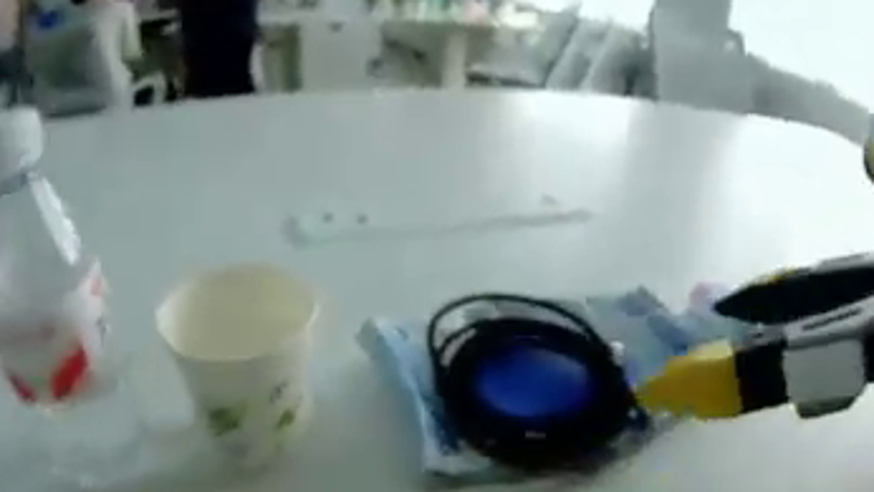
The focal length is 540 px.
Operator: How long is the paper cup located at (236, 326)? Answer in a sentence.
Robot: The overall length of the paper cup located at (236, 326) works out to 3.3 in.
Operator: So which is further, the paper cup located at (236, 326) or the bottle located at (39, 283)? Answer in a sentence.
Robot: Measured from the camera, the farther of the paper cup located at (236, 326) and the bottle located at (39, 283) is the paper cup.
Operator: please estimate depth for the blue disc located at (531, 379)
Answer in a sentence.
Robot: The blue disc located at (531, 379) lies at roughly 11.3 in from the camera.
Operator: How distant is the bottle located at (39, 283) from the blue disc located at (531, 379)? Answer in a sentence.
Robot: The estimated distance from the bottle located at (39, 283) to the blue disc located at (531, 379) is 9.6 in.
